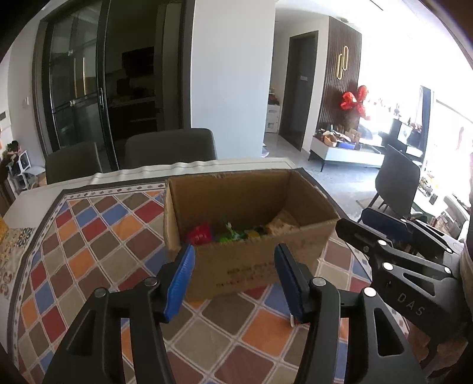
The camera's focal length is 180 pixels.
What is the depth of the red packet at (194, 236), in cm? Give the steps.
Real size ~ 5.0 cm
Edges: (185, 239), (211, 232)
Apparent size = sqrt((211 - 185)**2 + (239 - 232)**2) = 27 px
Distance = focal length * real size / apparent size = 180 * 5.0 / 27 = 33.3 cm
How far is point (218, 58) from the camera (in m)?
0.98
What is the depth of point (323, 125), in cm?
222.7
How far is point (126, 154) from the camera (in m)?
0.60
